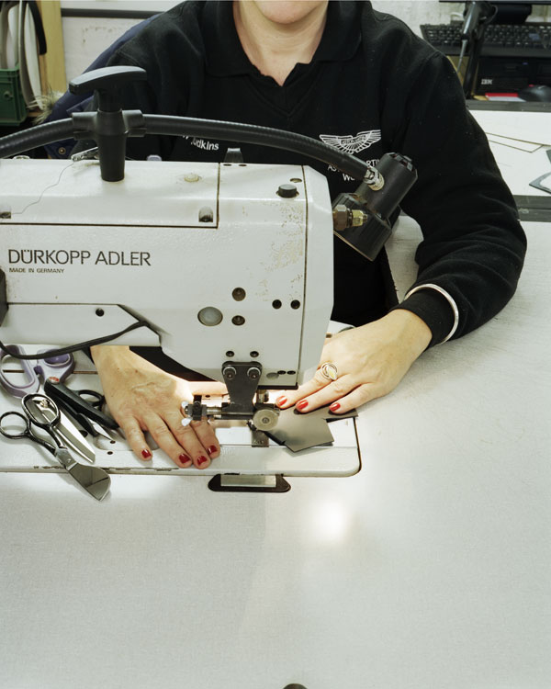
The real-world distance between the black cable near x=257, y=137 and the metal hand tool near x=82, y=407 is approximately 0.40 m.
The distance of the surface at x=539, y=315 from the surface at x=163, y=39 is about 0.66 m.
The distance between the lens and the black cable near x=257, y=137 is 1.10 m.
Of the surface at x=163, y=39 and the surface at x=100, y=242, the one farther from the camera is the surface at x=163, y=39.
Measured from the camera, the metal hand tool near x=82, y=407 is 1.28 m away.
